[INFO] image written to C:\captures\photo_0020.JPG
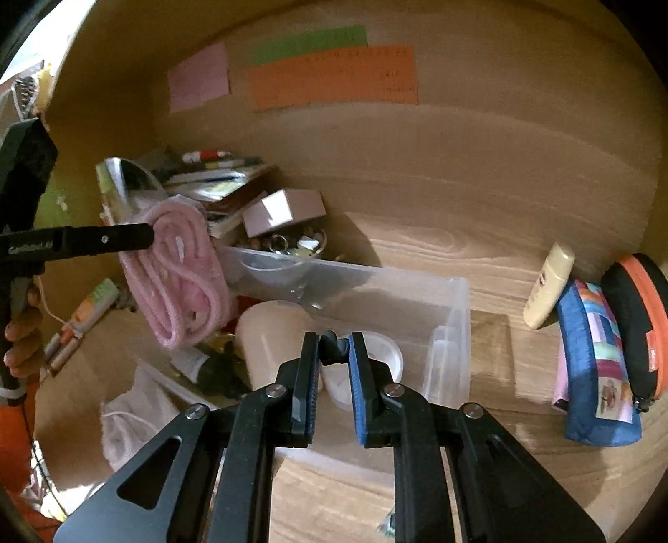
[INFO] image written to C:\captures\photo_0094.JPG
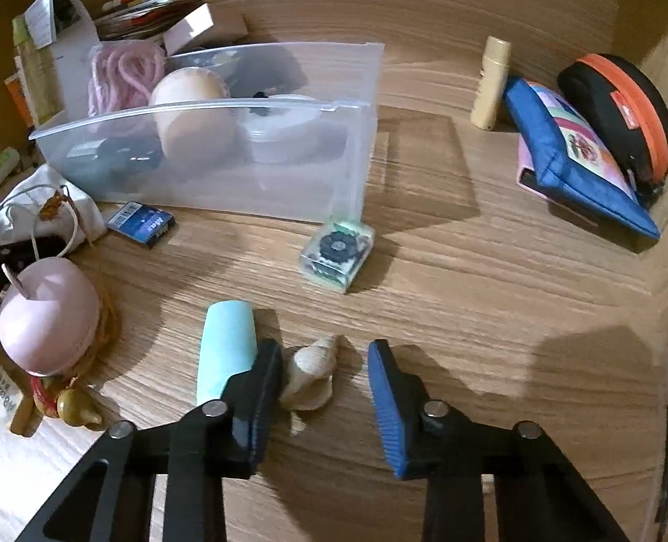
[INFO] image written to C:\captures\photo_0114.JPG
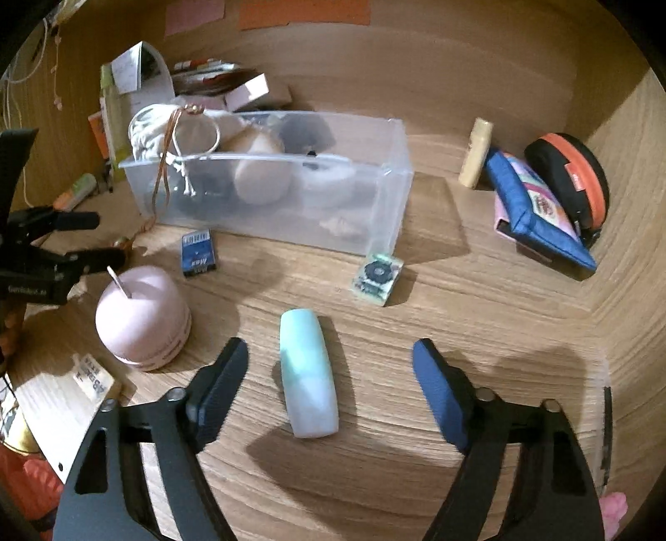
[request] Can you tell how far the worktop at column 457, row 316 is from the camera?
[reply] 16.2 centimetres or so.
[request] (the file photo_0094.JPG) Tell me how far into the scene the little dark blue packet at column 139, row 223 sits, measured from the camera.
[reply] Roughly 17.2 centimetres from the viewpoint.
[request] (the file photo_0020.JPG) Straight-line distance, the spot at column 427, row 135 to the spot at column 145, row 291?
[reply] Just about 29.0 centimetres.
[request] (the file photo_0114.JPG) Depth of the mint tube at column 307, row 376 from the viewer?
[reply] Estimated at 11.7 centimetres.
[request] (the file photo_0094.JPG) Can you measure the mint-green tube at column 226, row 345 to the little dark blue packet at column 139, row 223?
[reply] The distance is about 11.5 centimetres.
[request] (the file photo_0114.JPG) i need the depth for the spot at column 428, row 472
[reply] Somewhere near 9.3 centimetres.
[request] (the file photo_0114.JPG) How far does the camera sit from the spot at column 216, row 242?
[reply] Around 20.4 centimetres.
